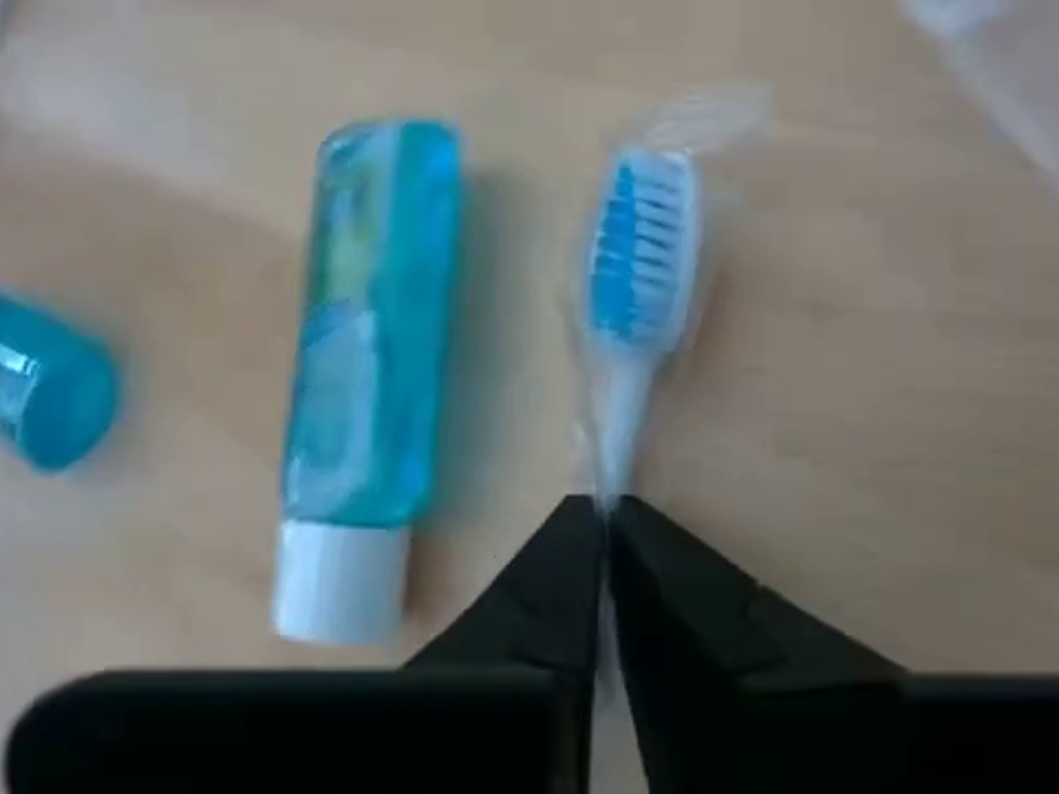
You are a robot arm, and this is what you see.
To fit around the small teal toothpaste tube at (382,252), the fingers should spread 1.1 inches.
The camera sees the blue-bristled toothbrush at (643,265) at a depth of 4.2 inches.
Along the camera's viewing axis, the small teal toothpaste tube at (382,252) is 4.9 inches out.
